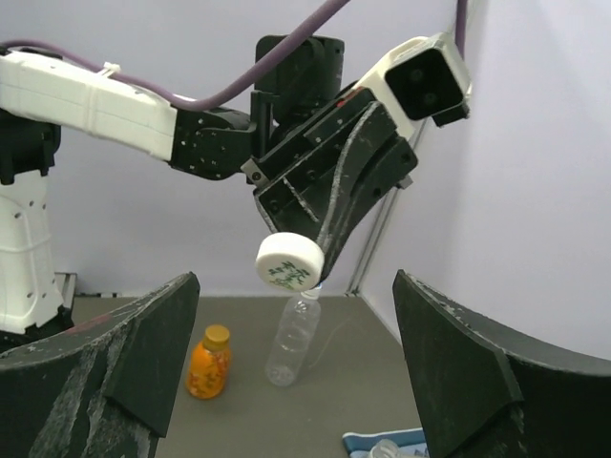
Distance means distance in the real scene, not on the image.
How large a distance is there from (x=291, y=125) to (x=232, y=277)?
0.706 metres

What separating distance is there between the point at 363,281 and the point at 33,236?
856mm

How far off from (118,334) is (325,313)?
876 millimetres

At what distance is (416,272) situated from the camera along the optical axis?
3.048 feet

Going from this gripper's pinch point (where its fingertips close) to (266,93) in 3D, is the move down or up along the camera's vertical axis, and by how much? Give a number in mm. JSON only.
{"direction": "up", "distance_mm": 130}

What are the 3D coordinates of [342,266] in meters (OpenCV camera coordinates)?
(0.107, 0.100, 1.089)

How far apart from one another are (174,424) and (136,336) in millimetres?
558

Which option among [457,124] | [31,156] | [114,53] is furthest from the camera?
[457,124]

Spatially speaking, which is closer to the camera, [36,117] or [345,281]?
[36,117]

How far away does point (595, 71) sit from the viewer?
0.623m

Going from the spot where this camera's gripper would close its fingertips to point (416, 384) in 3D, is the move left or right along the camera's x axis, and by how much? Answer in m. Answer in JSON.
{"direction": "right", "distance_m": 0.041}

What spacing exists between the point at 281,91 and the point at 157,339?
0.771 ft

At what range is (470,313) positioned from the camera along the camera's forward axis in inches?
4.09

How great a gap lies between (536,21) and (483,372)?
2.891 feet

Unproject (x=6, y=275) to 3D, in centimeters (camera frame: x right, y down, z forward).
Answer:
(-33.8, 4.9, 41.7)

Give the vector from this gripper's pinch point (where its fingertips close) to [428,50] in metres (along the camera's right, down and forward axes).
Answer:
(0.078, -0.131, 0.077)

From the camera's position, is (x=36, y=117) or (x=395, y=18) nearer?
(x=36, y=117)

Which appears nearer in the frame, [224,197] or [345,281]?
[224,197]

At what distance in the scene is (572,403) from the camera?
5.4 cm

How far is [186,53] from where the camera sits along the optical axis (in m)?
0.680

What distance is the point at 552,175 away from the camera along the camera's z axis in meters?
0.671

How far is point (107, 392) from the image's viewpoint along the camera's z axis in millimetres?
81

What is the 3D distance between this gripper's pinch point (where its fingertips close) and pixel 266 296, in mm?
800

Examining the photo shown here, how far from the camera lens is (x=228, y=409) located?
23.92 inches

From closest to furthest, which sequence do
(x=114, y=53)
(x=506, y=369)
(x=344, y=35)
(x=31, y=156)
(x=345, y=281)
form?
(x=506, y=369), (x=31, y=156), (x=114, y=53), (x=344, y=35), (x=345, y=281)

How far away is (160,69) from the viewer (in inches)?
26.61

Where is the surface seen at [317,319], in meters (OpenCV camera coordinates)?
(0.021, 0.150, 0.647)
